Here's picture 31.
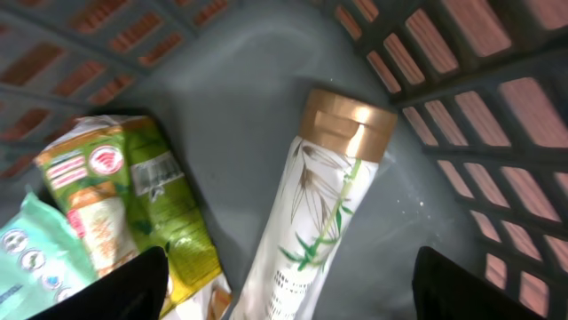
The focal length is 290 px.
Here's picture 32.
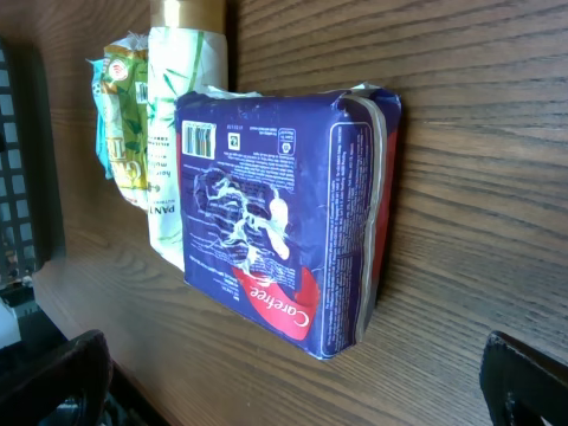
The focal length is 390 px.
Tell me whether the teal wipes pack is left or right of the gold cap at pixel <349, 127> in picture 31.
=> Left.
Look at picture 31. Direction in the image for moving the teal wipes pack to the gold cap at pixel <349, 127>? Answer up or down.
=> Up.
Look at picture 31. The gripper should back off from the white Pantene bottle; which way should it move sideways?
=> Left.
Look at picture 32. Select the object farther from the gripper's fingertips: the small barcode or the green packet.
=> The green packet.
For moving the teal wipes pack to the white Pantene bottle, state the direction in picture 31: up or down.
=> Up.
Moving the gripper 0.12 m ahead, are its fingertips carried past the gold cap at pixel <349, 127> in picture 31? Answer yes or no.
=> Yes.
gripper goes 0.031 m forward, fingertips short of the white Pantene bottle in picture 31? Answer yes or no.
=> Yes.
